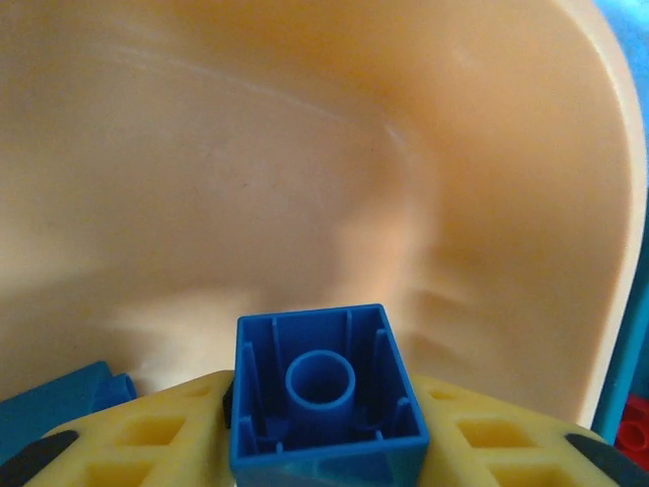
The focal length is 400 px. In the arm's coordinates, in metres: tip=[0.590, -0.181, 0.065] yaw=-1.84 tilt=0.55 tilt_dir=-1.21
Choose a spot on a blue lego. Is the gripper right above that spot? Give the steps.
Blue lego: pixel (322, 391)
Going straight down, the gripper lands at: (321, 392)
Gap right in the picture ≈ -0.002 m
Gap up in the picture ≈ 0.004 m
Picture right, in the arm's axes = (cos(yaw), sin(yaw)) = (cos(-1.84), sin(-1.84)) = (-0.266, -0.964)
Picture up, in the arm's axes = (-sin(yaw), cos(yaw)) = (0.964, -0.266)
Move = gap right × picture right + gap up × picture up = -0.002 × (-0.266, -0.964) + 0.004 × (0.964, -0.266) = (0.004, 0.001) m
Goal = tip + move = (0.590, -0.181) + (0.004, 0.001) = (0.594, -0.180) m
Distance to move = √(0.004² + 0.001²) = 0.004 m
Lined up (within 0.02 m)? 0.004 < 0.02, so yes
